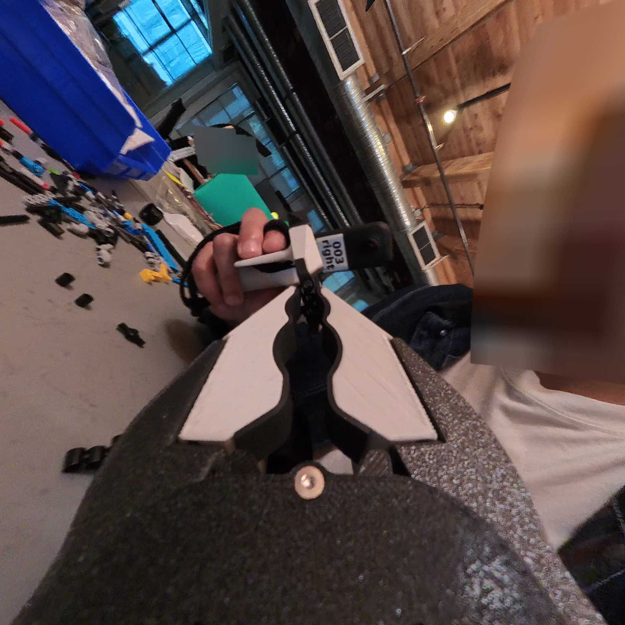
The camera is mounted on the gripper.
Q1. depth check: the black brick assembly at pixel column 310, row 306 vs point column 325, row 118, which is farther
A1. point column 325, row 118

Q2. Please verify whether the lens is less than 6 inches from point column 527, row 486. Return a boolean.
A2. false

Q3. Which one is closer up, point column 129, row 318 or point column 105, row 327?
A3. point column 105, row 327

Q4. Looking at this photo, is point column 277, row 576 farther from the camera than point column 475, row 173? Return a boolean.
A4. false

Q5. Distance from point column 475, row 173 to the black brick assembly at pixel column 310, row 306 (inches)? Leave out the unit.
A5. 138.0

